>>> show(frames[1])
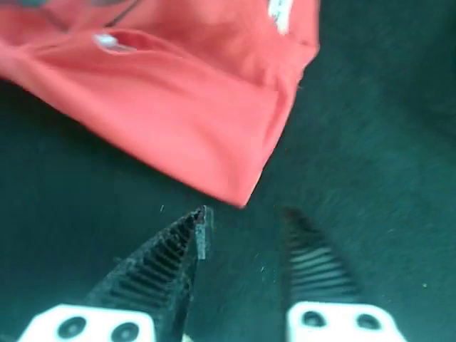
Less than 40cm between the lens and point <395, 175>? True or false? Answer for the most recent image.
true

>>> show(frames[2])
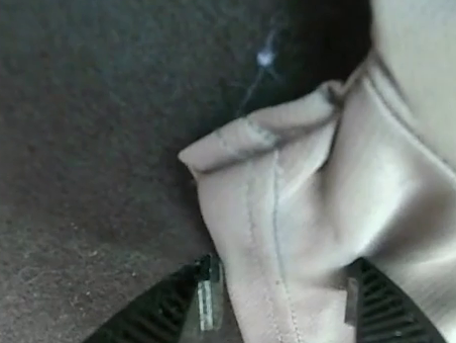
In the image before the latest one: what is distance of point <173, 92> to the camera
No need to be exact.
roughly 18cm

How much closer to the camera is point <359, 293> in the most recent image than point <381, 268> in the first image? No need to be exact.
12cm

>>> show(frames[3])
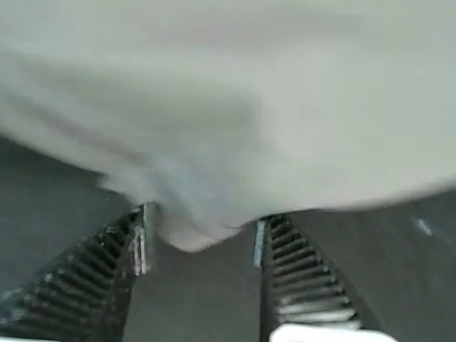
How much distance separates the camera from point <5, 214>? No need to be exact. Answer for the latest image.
roughly 14cm

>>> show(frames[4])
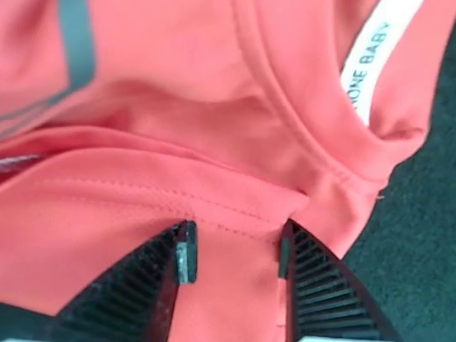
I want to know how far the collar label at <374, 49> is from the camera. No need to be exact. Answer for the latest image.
roughly 12cm

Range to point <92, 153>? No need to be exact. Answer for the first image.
roughly 20cm

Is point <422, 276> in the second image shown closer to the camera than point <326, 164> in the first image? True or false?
true

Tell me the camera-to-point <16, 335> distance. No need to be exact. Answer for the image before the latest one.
roughly 9cm

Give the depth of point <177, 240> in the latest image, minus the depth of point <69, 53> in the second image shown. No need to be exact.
3cm

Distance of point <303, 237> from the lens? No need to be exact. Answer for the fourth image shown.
roughly 12cm

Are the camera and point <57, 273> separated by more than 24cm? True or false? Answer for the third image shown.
false

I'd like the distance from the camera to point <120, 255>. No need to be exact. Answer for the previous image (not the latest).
roughly 12cm

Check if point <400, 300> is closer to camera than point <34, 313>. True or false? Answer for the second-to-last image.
false

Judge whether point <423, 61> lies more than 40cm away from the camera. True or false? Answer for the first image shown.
false

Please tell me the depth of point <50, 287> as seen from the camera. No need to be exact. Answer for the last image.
roughly 13cm

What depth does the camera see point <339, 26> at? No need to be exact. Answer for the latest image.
roughly 12cm

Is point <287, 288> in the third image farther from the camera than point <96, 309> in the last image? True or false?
true

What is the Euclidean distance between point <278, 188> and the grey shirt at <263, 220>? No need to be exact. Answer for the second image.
roughly 1cm

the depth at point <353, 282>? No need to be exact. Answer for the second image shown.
roughly 11cm

